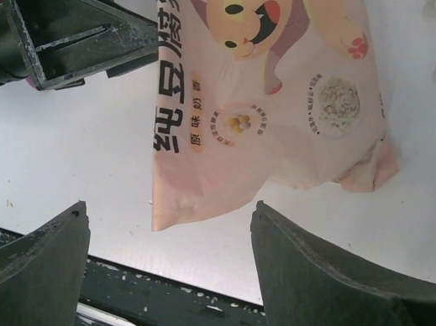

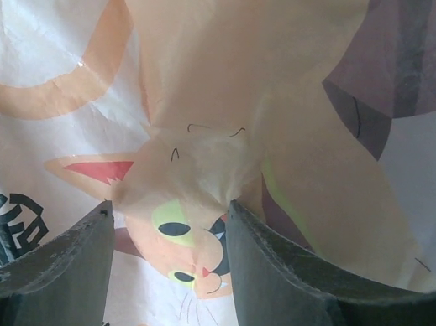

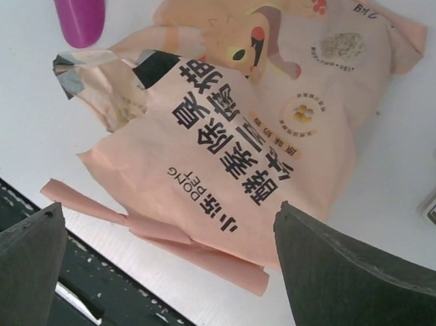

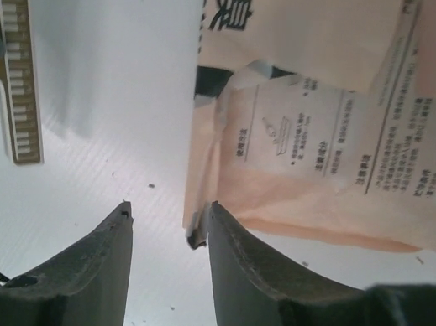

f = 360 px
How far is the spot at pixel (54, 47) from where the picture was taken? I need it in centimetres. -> Approx. 23.2 cm.
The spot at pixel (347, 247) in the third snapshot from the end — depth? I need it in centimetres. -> Approx. 13.9 cm.
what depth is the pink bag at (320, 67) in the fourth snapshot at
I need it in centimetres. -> Approx. 20.8 cm.
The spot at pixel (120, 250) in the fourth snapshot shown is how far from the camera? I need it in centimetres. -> Approx. 10.8 cm.
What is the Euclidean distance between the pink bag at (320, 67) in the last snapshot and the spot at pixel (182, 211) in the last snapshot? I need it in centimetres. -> Approx. 13.1 cm.
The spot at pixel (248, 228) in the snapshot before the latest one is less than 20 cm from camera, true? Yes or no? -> No.
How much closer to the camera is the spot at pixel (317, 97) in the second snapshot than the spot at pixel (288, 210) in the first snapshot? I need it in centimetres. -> 22.0 cm.
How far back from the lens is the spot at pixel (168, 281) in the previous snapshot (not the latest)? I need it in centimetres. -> Approx. 37.6 cm.
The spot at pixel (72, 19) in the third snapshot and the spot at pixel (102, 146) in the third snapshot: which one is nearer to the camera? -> The spot at pixel (102, 146) in the third snapshot.
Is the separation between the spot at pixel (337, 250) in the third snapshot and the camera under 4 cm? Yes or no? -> No.
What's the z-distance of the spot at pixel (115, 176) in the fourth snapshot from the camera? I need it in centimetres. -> Approx. 25.5 cm.
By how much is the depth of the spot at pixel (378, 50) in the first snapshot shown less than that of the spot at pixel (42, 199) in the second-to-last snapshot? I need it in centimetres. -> 6.0 cm.
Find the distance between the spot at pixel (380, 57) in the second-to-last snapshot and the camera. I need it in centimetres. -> Approx. 34.1 cm.
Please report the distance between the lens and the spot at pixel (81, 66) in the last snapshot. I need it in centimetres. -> Approx. 23.5 cm.
